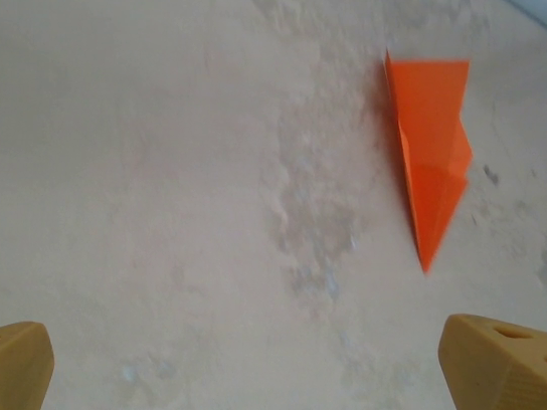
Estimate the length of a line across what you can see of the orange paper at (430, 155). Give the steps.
Physical size ~ 17.7 cm
Opposite edges: (426, 62), (435, 254)
Apparent size = sqrt((435 - 426)**2 + (254 - 62)**2) = 192 px
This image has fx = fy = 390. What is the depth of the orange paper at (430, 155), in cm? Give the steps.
Depth = focal length * physical size / apparent size = 390 * 17.7 / 192 = 36.0 cm
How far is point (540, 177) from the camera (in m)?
0.510
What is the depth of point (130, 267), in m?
0.231
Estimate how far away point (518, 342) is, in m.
0.074
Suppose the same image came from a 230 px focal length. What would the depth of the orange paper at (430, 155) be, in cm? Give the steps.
Depth = focal length * physical size / apparent size = 230 * 17.7 / 192 = 21.2 cm
